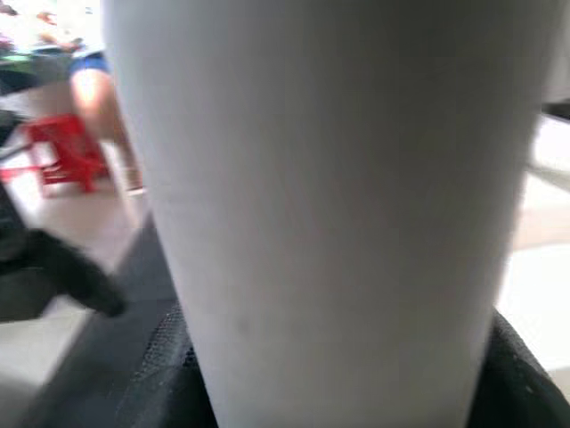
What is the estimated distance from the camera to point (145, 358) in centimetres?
6.1

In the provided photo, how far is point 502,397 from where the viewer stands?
0.197 feet

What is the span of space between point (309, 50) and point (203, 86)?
0.014 meters

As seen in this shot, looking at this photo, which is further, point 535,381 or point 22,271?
point 22,271

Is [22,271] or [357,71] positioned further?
[22,271]

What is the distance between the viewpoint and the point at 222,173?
48 millimetres

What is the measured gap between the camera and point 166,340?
63 millimetres

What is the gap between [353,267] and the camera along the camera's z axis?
0.161 feet

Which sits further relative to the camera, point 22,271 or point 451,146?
point 22,271

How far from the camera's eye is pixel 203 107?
0.045 metres

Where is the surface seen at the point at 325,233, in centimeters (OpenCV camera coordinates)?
(0.5, 0.3, 4.8)

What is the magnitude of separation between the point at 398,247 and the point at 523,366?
3.5cm

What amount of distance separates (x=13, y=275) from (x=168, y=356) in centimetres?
21.1

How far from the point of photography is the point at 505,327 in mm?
66

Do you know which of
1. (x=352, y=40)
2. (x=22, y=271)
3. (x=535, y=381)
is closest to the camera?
(x=352, y=40)

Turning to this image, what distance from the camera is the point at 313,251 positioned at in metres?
0.049

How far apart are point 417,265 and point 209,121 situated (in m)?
0.034

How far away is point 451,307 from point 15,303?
0.861ft

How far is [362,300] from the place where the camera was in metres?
0.051

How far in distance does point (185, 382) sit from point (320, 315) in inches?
1.01

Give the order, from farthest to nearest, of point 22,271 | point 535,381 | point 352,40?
point 22,271
point 535,381
point 352,40

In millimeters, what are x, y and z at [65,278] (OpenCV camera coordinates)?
(-143, 44, 232)

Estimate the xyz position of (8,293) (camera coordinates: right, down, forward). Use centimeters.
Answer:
(-17.0, 5.1, 22.0)
